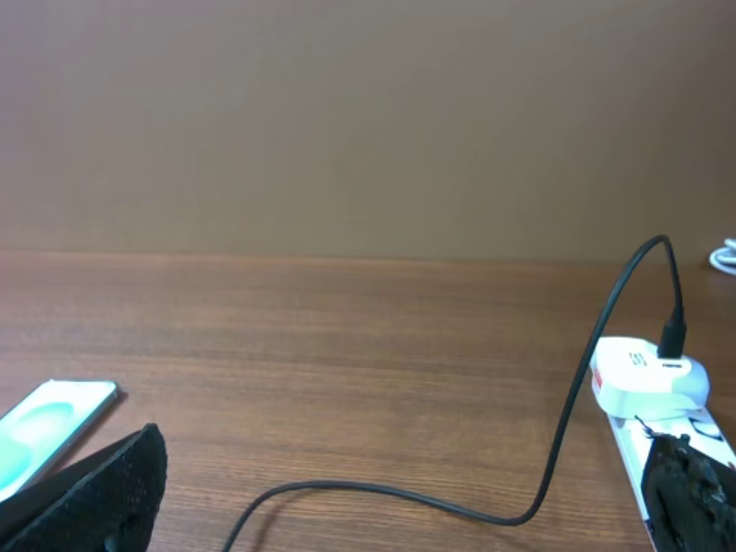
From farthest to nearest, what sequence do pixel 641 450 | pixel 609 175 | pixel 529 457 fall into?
pixel 609 175 > pixel 529 457 > pixel 641 450

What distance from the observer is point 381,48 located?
547mm

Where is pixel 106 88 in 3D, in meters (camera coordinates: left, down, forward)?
(0.311, -0.225, 0.616)

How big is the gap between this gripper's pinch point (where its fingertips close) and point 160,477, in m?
0.046

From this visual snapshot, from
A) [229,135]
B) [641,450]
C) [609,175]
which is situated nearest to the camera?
[641,450]

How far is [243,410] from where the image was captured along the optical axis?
398mm

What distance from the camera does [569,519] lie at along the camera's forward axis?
0.288 metres

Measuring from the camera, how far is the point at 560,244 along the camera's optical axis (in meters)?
0.615

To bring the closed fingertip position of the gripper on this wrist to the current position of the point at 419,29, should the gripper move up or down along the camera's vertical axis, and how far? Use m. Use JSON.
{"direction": "up", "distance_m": 0.301}

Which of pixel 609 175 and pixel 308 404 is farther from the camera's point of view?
pixel 609 175

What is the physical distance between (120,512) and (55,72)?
2.256 feet

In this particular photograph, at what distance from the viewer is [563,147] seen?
0.562 m

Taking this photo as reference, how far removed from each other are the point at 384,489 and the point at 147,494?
0.251 meters

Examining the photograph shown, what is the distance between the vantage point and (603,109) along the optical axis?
0.537m

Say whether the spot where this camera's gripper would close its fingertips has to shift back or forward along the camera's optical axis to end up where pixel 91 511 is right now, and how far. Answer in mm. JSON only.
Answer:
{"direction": "back", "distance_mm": 18}

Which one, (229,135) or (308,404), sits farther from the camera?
(229,135)

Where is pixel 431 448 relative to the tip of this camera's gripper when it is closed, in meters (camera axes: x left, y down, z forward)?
(-0.038, 0.087, 0.254)

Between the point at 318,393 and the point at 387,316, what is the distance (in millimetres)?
133

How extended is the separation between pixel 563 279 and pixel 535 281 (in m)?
0.033

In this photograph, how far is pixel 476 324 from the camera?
0.496 meters

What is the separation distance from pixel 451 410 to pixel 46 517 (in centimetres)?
34.0

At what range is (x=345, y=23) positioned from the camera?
0.542m

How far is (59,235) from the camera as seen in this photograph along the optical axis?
0.720m

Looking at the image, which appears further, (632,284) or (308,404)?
(632,284)

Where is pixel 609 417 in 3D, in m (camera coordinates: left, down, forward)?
(-0.183, 0.107, 0.362)

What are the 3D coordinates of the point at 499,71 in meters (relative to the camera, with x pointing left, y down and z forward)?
(-0.145, -0.226, 0.537)

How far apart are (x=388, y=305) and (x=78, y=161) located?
0.451m
